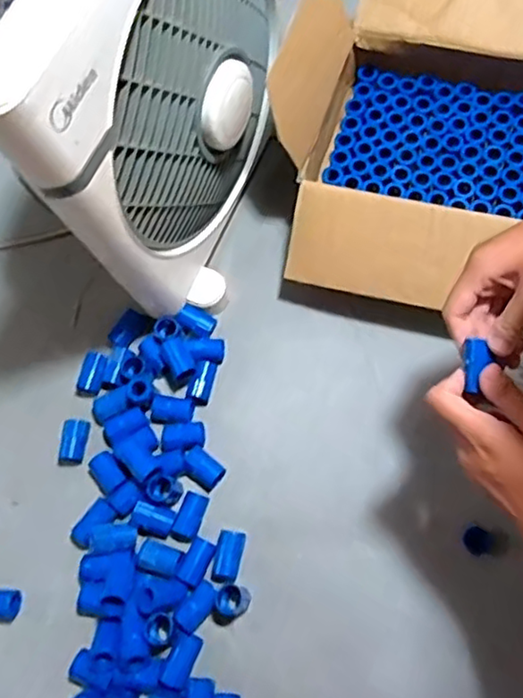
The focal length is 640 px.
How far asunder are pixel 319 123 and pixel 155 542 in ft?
1.428

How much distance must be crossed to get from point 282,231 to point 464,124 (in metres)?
0.243

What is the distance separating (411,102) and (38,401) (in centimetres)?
52.7

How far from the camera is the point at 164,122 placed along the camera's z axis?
50.0 cm

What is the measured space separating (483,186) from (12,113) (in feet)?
1.550

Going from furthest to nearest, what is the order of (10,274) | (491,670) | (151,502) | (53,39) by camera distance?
1. (10,274)
2. (151,502)
3. (491,670)
4. (53,39)

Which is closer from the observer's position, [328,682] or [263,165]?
[328,682]

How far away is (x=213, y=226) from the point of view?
25.96 inches

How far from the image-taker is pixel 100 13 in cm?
40.8

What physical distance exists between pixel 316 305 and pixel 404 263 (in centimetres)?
11.6

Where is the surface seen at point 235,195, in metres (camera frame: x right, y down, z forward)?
(-0.025, -0.169, 0.680)

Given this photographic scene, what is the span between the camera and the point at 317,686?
1.902 ft

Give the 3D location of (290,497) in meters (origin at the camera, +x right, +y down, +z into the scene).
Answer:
(0.031, 0.137, 0.625)

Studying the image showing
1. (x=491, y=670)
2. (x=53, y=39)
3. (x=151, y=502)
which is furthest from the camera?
(x=151, y=502)

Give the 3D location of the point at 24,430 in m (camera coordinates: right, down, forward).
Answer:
(-0.237, 0.078, 0.709)

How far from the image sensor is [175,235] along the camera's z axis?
1.993 ft

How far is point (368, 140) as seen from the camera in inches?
27.31

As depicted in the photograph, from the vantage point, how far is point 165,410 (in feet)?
2.185

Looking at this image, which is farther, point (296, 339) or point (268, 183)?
point (268, 183)

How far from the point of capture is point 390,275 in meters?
0.623

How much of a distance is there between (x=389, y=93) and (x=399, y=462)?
16.48 inches

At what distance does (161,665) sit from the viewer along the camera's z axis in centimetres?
59.1

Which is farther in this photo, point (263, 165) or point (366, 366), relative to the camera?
point (263, 165)
